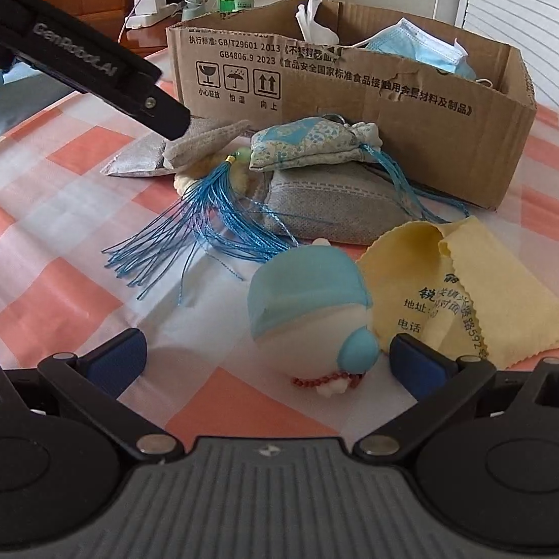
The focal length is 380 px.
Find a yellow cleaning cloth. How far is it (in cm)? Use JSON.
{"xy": [475, 285], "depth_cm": 14.4}
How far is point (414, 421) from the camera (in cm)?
6.3
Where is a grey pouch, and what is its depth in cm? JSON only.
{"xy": [333, 209], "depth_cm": 19.7}
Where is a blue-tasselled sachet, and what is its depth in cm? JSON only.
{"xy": [312, 143], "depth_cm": 19.6}
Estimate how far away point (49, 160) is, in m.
0.261
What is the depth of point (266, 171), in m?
0.199
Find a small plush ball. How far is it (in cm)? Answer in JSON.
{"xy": [310, 305], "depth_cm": 11.4}
